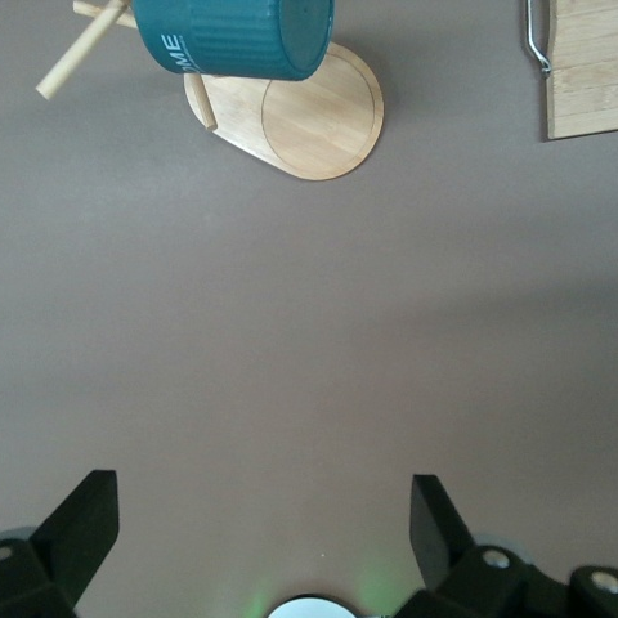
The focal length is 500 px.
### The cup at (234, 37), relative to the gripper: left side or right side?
In this image, the cup at (234, 37) sits on the gripper's left.

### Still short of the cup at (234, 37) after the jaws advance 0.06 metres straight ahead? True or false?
true

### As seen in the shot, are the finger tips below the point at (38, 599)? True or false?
False.

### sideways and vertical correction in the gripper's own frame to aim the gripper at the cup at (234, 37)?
The in-plane displacement from the gripper axis to the cup at (234, 37) amounts to 0.025 metres left and 0.208 metres up.

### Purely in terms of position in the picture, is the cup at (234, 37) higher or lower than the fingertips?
The cup at (234, 37) is higher in the picture.

